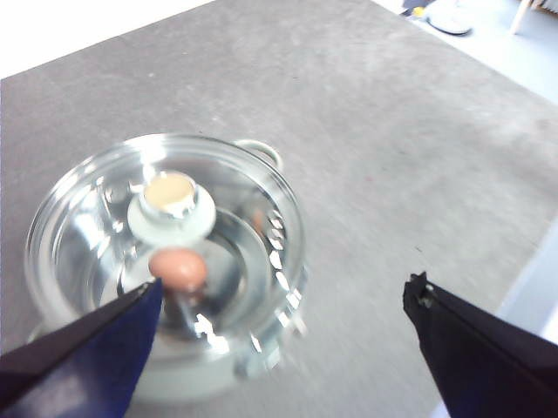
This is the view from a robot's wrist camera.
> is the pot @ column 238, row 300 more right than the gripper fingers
No.
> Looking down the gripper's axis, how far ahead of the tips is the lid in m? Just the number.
0.178
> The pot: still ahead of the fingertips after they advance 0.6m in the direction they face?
No.
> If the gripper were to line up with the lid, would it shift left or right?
left
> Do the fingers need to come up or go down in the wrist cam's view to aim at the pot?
down
